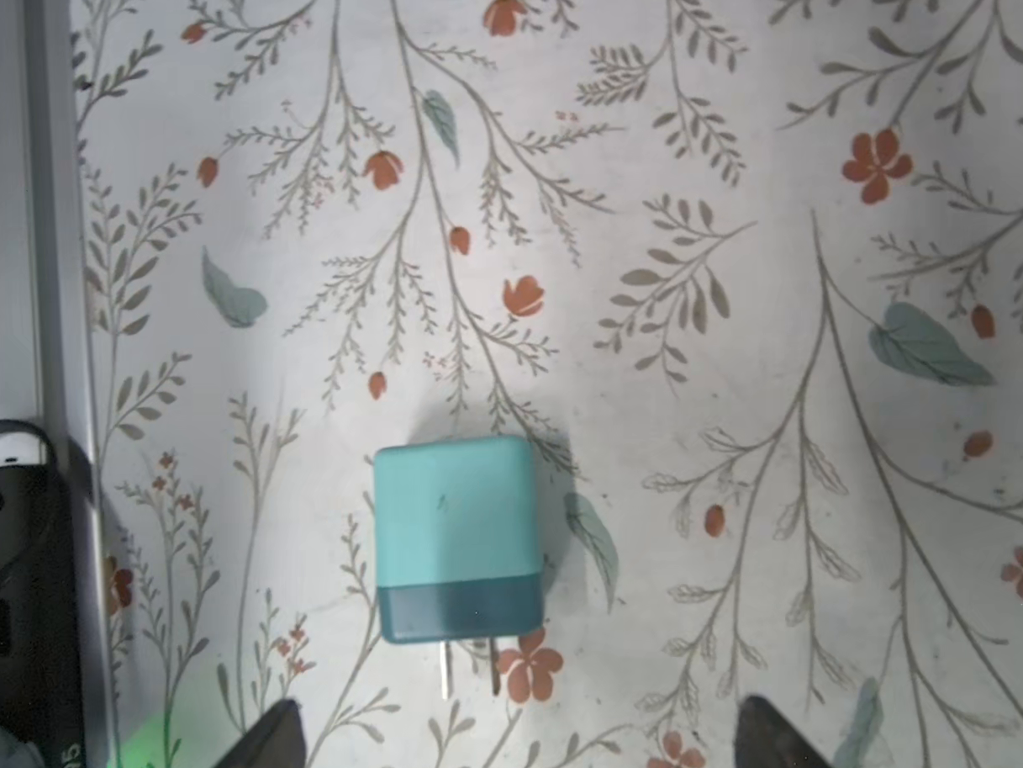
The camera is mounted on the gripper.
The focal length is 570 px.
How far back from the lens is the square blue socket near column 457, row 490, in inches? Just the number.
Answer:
6
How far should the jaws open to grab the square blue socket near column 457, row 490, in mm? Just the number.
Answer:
40
